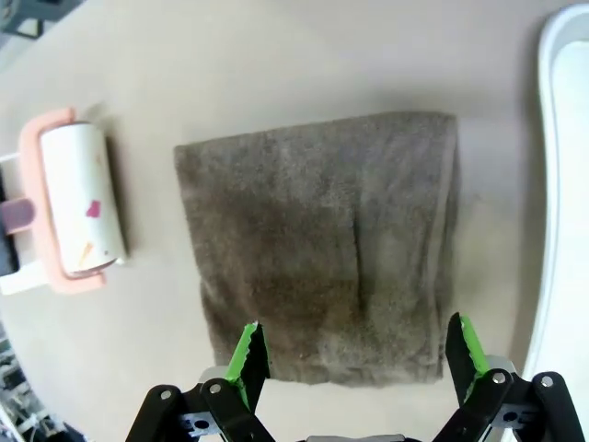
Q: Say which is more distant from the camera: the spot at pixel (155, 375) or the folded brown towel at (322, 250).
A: the spot at pixel (155, 375)
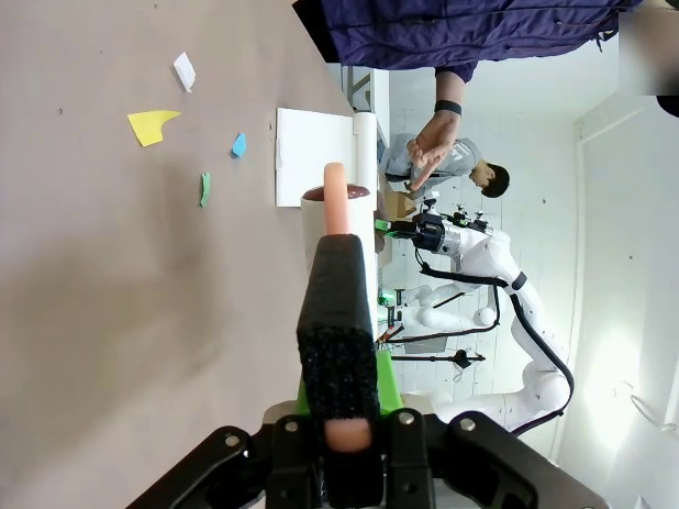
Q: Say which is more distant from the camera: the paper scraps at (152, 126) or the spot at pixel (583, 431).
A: the spot at pixel (583, 431)
